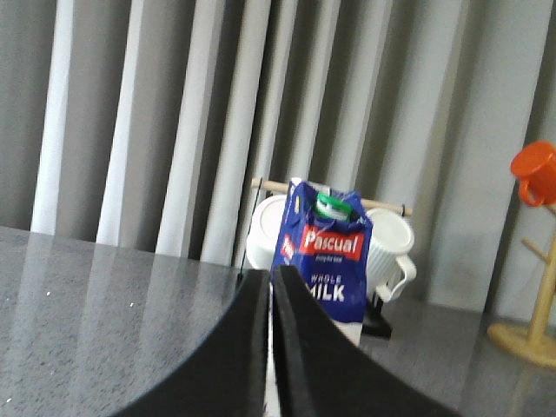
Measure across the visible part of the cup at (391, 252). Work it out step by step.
Physical size ≈ 12.2 cm
Edge pixels: (391, 210), (391, 300)
Apparent size = 300 - 210 = 90 px
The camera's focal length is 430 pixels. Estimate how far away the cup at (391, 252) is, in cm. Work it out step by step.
Distance from the camera = focal length · physical size / apparent size = 430 · 12.2 / 90 = 58.3 cm
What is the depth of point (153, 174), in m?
0.790
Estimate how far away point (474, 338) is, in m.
0.671
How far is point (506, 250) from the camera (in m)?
0.820
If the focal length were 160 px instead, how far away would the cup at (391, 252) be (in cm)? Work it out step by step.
Distance from the camera = focal length · physical size / apparent size = 160 · 12.2 / 90 = 21.7 cm
